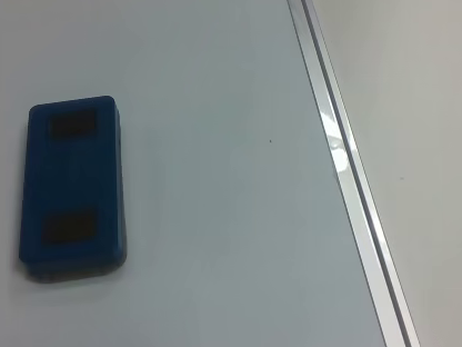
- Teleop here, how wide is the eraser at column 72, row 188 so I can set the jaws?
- 5.5 cm.
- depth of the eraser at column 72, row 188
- 37.8 cm.
